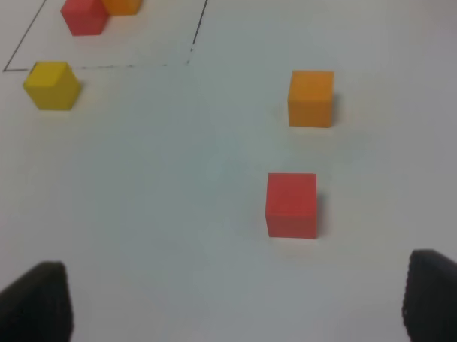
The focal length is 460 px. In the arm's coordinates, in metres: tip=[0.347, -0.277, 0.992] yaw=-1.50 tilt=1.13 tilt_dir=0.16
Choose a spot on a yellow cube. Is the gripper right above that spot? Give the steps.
Yellow cube: pixel (52, 84)
Going straight down, the gripper lands: below the image
Offset right in the image: about -0.205 m
Offset up in the image: about 0.340 m
Image right, in the arm's axes = (cos(yaw), sin(yaw)) = (cos(-1.50), sin(-1.50)) = (0.071, -0.997)
Image up, in the arm's axes = (-sin(yaw), cos(yaw)) = (0.997, 0.071)
Move = offset right * image right + offset up * image up = -0.205 * (0.071, -0.997) + 0.340 * (0.997, 0.071) = (0.324, 0.229) m
New position = tip + move = (0.347, -0.277) + (0.324, 0.229) = (0.671, -0.048) m
Length of the move = sqrt(0.324^2 + 0.229^2) = 0.397 m
Lined up (within 0.02 m)? 0.397 >= 0.02, so no
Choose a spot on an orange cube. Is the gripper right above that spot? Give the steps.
Orange cube: pixel (312, 97)
Going straight down, the gripper lands: below the image
Offset right in the image: about 0.064 m
Offset up in the image: about 0.270 m
Image right, in the arm's axes = (cos(yaw), sin(yaw)) = (cos(-1.50), sin(-1.50)) = (0.071, -0.997)
Image up, in the arm's axes = (-sin(yaw), cos(yaw)) = (0.997, 0.071)
Move = offset right * image right + offset up * image up = 0.064 * (0.071, -0.997) + 0.270 * (0.997, 0.071) = (0.274, -0.045) m
New position = tip + move = (0.347, -0.277) + (0.274, -0.045) = (0.621, -0.322) m
Length of the move = sqrt(0.274^2 + (-0.045)^2) = 0.278 m
Lined up (within 0.02 m)? 0.278 >= 0.02, so no
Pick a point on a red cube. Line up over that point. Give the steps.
Red cube: pixel (292, 204)
Going straight down, the gripper lands: below the image
Offset right in the image: about 0.031 m
Offset up in the image: about 0.158 m
Image right, in the arm's axes = (cos(yaw), sin(yaw)) = (cos(-1.50), sin(-1.50)) = (0.071, -0.997)
Image up, in the arm's axes = (-sin(yaw), cos(yaw)) = (0.997, 0.071)
Move = offset right * image right + offset up * image up = 0.031 * (0.071, -0.997) + 0.158 * (0.997, 0.071) = (0.160, -0.020) m
New position = tip + move = (0.347, -0.277) + (0.160, -0.020) = (0.507, -0.297) m
Length of the move = sqrt(0.160^2 + (-0.020)^2) = 0.161 m
Already lined up (within 0.02 m)? 0.161 >= 0.02, so no
